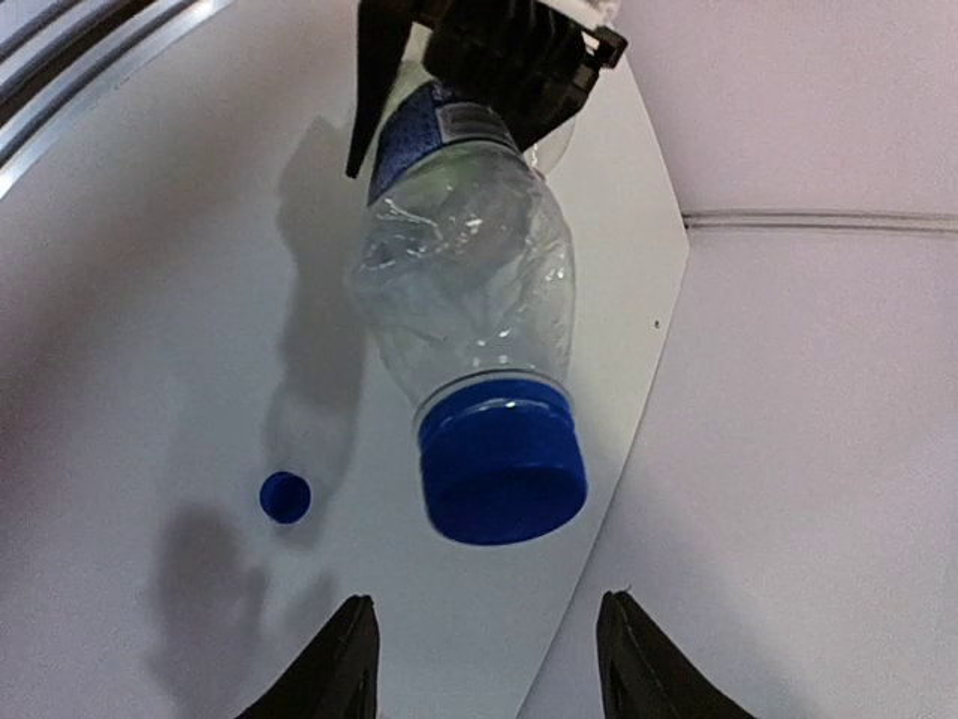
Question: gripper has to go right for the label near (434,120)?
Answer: no

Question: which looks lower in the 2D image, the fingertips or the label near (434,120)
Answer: the fingertips

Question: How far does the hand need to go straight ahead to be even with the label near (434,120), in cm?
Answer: 9.8 cm

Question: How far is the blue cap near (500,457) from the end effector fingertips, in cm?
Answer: 3.9 cm

